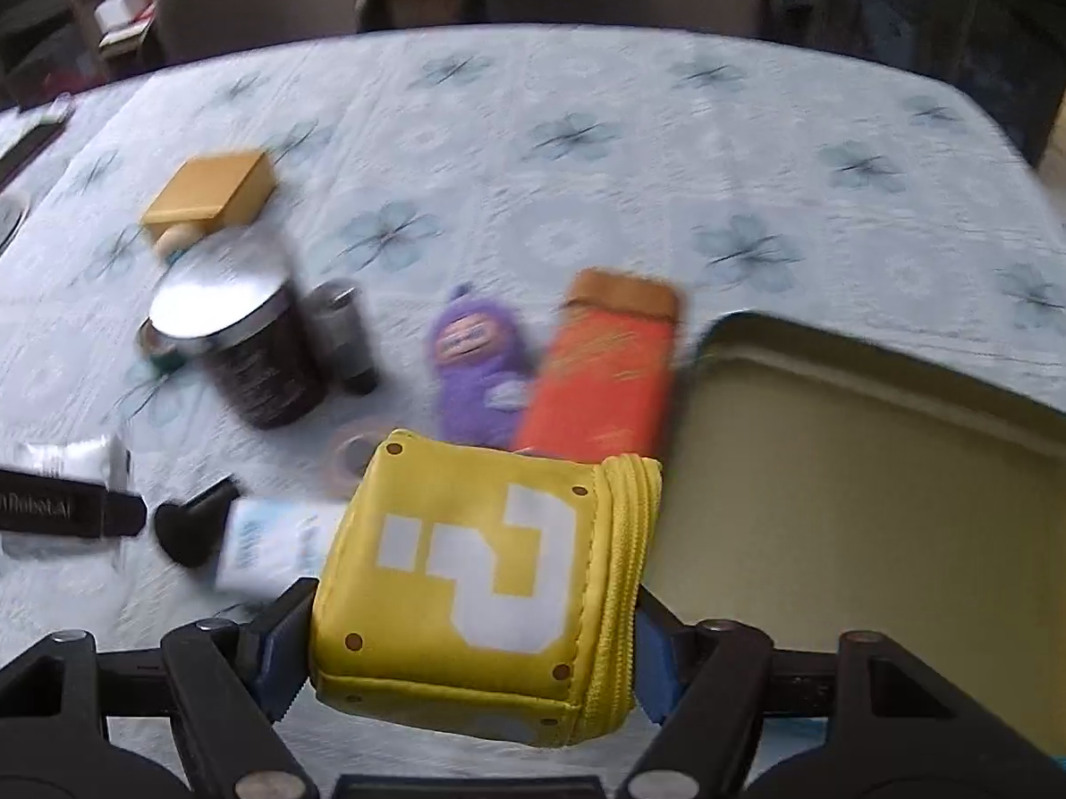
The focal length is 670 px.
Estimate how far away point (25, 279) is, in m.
0.522
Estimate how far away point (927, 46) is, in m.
1.309
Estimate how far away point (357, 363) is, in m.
0.364
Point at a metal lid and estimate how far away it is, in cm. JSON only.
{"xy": [227, 288], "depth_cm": 31.8}
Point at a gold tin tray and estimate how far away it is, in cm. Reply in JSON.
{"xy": [843, 485], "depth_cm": 31.6}
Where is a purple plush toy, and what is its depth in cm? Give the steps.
Pixel: (475, 344)
Endpoints: (438, 372), (527, 362)
Apparent span = sqrt((527 - 438)^2 + (372 - 362)^2) = 90 px
Physical span ≈ 4.8 cm
Depth = focal length * physical span / apparent span = 670 * 4.8 / 90 = 35.7 cm
